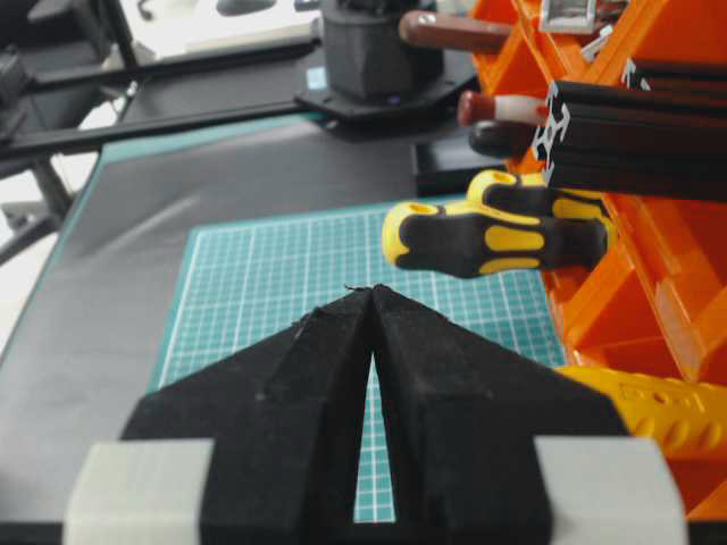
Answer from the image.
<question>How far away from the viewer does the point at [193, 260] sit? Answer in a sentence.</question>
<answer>The distance between the camera and the point at [193, 260] comes out to 592 millimeters.</answer>
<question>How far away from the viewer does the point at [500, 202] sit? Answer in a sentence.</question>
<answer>The distance between the camera and the point at [500, 202] comes out to 304 millimeters.</answer>
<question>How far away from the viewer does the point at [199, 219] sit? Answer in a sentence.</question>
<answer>The distance between the camera and the point at [199, 219] comes out to 632 millimeters.</answer>
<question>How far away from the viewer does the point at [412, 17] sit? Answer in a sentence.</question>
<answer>The distance between the camera and the point at [412, 17] comes out to 433 millimeters.</answer>
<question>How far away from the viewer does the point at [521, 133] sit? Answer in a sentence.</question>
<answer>The distance between the camera and the point at [521, 133] comes out to 353 millimeters.</answer>
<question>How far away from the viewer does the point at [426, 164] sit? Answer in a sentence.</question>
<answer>The distance between the camera and the point at [426, 164] comes out to 623 millimeters.</answer>
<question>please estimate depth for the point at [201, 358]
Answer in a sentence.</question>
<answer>In camera coordinates, the point at [201, 358] has a depth of 512 millimeters.</answer>
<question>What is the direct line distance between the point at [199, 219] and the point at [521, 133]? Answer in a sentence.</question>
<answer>Measured in 3D, the distance from the point at [199, 219] to the point at [521, 133] is 352 millimeters.</answer>
